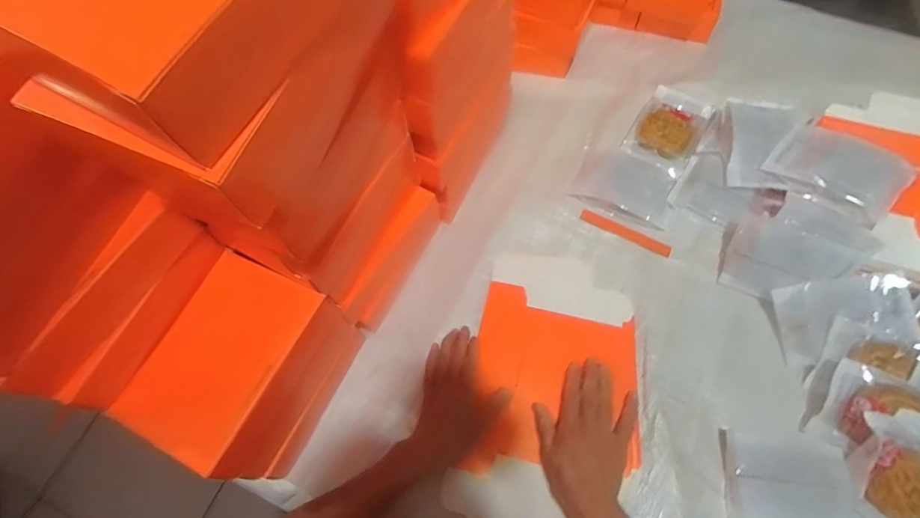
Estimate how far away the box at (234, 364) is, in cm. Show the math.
Edge pixels: (300, 284), (182, 464)
Actual size ≈ 21.7 cm
Size in pixels = sqrt((300 - 182)^2 + (464 - 284)^2) = 215 px
Focal length ≈ 460 px
Distance from the camera = focal length * actual size / size in pixels = 460 * 21.7 / 215 = 46.4 cm
